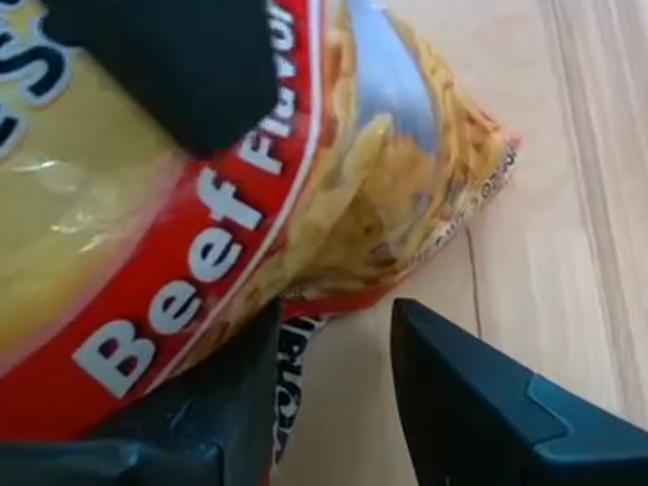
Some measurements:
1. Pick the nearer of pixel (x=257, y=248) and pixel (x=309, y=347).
Pixel (x=257, y=248).
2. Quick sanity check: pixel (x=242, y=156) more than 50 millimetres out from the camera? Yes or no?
Yes.
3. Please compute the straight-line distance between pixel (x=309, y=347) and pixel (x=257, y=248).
I get 42 millimetres.
